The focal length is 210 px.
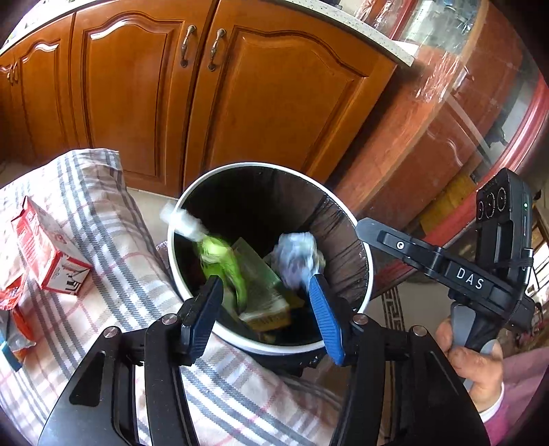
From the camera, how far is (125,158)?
0.58 m

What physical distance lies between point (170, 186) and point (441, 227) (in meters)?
0.77

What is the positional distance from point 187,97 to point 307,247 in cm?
46.4

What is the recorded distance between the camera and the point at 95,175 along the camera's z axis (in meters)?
0.18

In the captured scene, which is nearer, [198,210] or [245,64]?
[198,210]

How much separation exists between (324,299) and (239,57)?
0.51 meters

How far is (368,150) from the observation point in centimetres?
56.3

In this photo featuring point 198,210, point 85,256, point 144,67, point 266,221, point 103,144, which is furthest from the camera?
point 103,144

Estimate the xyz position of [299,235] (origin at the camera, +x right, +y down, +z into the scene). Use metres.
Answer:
(0.047, 0.013, 0.283)

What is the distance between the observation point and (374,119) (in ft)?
1.75

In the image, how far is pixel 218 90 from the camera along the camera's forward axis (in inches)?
17.19

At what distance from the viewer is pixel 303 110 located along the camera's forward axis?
1.563 feet

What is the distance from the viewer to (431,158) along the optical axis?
384mm

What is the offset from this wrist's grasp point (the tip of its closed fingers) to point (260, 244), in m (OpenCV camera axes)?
(-0.005, -0.006, 0.191)

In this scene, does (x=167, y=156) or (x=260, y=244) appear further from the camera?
(x=167, y=156)

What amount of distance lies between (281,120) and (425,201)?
0.48m

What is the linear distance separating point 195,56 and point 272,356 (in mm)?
566

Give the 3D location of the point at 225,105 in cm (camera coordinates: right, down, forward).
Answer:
(-9.8, -30.7, 47.2)

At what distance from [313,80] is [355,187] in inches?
13.52

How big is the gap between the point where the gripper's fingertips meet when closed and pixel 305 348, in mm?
61

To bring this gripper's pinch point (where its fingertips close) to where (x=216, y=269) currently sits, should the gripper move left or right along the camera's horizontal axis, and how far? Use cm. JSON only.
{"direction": "left", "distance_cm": 4.2}

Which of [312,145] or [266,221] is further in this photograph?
[312,145]

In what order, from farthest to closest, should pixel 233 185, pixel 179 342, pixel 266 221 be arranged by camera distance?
pixel 266 221
pixel 233 185
pixel 179 342

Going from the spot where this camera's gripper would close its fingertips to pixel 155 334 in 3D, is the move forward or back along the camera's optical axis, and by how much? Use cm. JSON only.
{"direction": "back", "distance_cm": 6.7}

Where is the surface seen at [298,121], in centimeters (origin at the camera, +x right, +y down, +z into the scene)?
(8.7, -27.3, 50.2)

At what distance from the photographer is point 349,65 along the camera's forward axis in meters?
0.36

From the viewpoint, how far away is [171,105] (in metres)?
0.46
